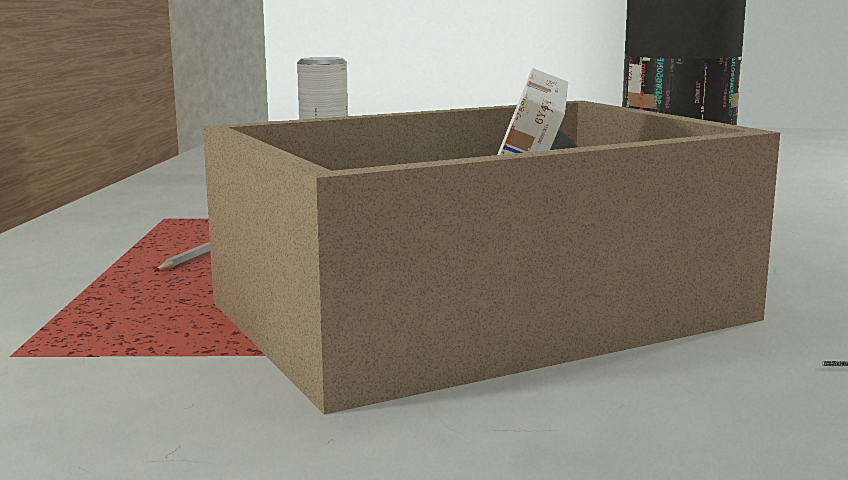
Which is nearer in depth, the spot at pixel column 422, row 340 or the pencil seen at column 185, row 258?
The spot at pixel column 422, row 340.
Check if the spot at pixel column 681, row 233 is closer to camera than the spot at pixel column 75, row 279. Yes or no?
Yes.
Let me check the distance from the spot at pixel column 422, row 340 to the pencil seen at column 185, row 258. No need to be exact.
0.30 m.
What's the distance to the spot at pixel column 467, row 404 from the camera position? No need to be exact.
0.49 m.
